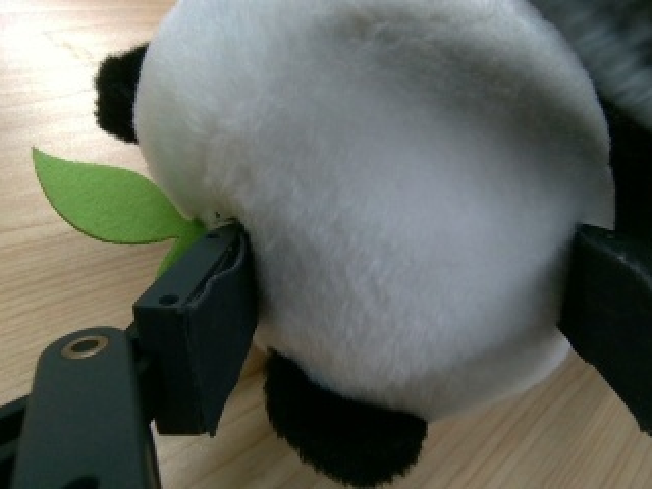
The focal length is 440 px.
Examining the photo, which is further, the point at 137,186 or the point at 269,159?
the point at 137,186

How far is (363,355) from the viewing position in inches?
3.06

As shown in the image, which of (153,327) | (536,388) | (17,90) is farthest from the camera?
(17,90)

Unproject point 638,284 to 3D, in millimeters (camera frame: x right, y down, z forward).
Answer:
(47, 6, 62)

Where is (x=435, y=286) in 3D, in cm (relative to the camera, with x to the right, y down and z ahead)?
(1.9, 0.7, 7.4)

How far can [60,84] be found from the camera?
0.684 feet

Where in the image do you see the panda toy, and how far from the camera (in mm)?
(379, 204), 73 mm

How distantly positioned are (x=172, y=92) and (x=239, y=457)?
9.8 cm

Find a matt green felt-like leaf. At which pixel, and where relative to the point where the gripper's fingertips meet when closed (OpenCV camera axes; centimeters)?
(104,200), offset (-10.2, -1.8, 6.2)

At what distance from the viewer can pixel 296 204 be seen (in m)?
0.080

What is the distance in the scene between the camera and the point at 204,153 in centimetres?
9.2

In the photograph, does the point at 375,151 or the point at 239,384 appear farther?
the point at 239,384

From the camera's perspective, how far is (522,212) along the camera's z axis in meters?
0.074

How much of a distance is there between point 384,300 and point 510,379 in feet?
0.124

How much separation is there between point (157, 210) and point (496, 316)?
0.138 meters

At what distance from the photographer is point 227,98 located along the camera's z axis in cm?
8.4

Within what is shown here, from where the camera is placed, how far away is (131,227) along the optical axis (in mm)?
168

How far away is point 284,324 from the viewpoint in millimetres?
89

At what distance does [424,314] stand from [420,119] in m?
0.033
